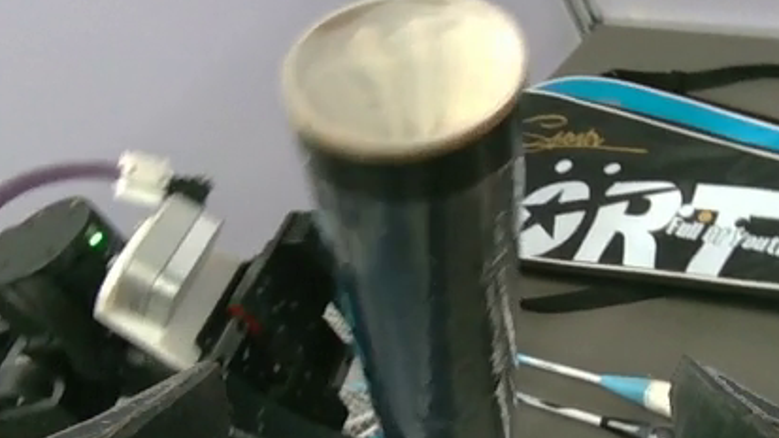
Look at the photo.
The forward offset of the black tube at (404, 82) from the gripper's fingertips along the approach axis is 86 mm.
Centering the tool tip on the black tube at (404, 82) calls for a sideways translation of 13 mm left.
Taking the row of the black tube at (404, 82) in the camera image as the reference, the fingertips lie below it.
